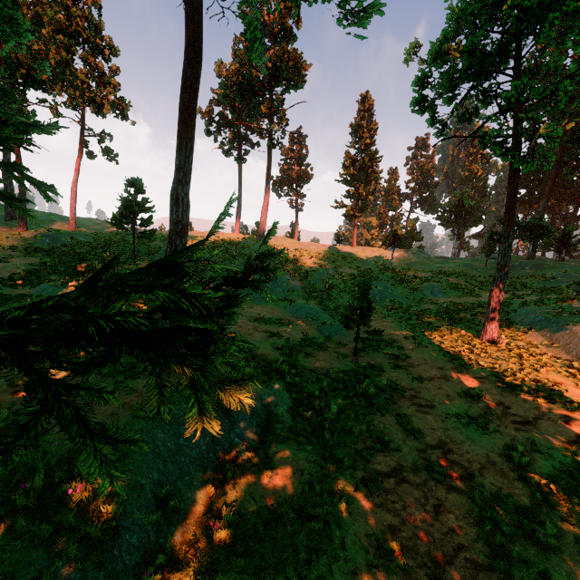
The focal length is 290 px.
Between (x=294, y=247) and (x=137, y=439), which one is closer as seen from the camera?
(x=137, y=439)

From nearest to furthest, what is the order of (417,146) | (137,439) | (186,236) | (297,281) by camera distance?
(137,439), (186,236), (297,281), (417,146)

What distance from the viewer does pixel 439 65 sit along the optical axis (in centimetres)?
1333

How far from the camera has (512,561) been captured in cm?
521

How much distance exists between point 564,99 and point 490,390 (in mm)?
11534

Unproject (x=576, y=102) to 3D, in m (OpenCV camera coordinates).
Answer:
(10.08, -6.57, 10.19)

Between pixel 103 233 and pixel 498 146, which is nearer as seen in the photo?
pixel 498 146

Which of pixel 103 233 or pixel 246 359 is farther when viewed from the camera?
pixel 103 233

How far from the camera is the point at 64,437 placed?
565 centimetres

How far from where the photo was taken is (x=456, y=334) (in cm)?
1648

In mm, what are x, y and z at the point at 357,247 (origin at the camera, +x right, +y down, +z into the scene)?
(11612, -7247, 49875)

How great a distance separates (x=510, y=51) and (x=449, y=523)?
19351 millimetres

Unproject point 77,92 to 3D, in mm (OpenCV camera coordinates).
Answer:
(-21492, -19934, 29328)

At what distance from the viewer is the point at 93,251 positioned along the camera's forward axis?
961 inches

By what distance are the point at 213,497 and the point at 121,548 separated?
1822 mm

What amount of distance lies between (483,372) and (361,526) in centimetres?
1046

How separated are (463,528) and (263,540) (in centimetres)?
394

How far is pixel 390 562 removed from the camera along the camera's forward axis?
483 cm

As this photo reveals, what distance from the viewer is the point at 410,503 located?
607cm

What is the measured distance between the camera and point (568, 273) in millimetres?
27578

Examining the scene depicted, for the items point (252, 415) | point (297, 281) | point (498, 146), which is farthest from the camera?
point (297, 281)

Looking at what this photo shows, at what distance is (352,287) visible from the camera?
77.0 ft

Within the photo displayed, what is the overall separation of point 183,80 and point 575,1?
48.8 feet
